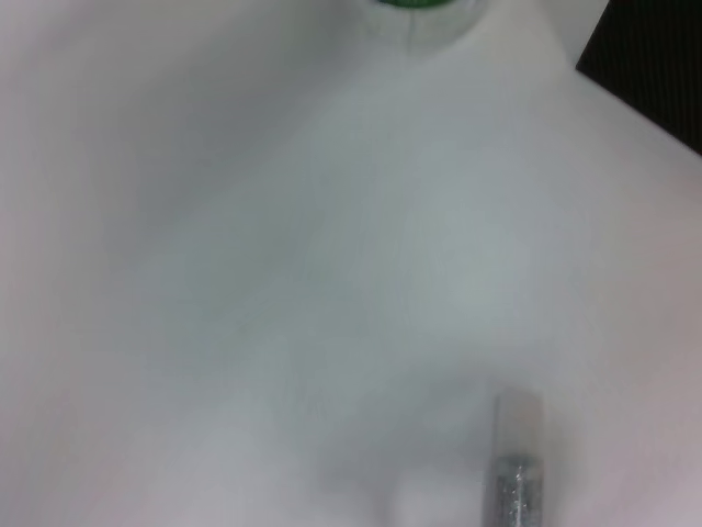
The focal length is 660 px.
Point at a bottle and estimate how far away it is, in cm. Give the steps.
Pixel: (420, 24)
Edges: (368, 25), (471, 25)
Size in pixels = 471 - 368 = 103 px
True size ≈ 4.1 cm
Depth = focal length * true size / size in pixels = 660 * 4.1 / 103 = 26.3 cm
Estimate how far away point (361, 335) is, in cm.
23.6
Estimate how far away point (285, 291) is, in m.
0.241
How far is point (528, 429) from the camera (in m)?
0.225
